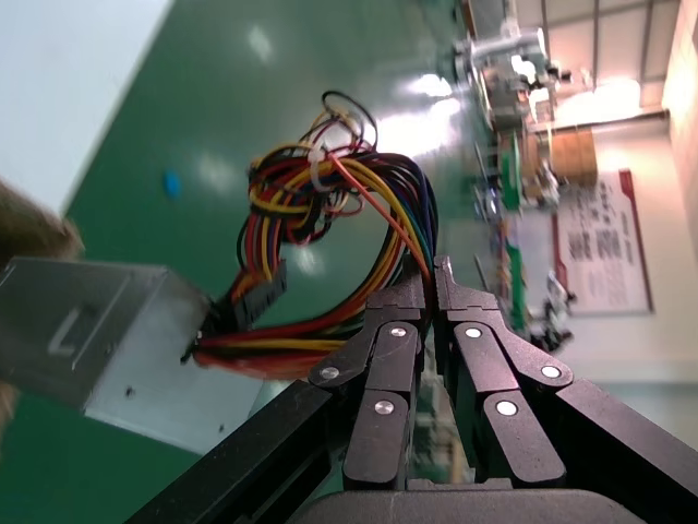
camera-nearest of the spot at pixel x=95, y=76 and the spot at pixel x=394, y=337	spot at pixel x=394, y=337
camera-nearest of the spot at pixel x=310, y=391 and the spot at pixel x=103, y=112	spot at pixel x=310, y=391
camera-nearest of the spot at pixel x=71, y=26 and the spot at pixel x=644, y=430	spot at pixel x=644, y=430
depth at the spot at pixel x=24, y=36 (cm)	66.3
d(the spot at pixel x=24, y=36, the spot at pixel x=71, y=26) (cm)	7.9
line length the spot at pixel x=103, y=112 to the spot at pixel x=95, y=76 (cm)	5.2
